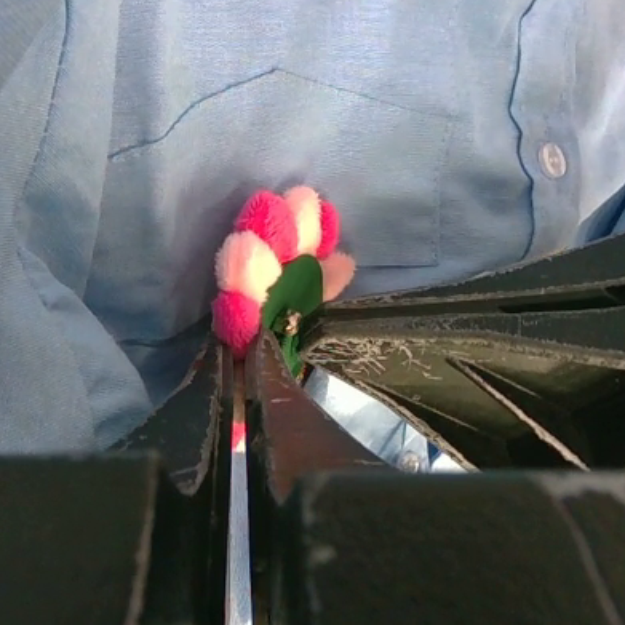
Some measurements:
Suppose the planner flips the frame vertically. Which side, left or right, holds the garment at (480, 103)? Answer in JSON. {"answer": "right"}
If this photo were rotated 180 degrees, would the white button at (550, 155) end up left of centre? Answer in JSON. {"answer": "yes"}
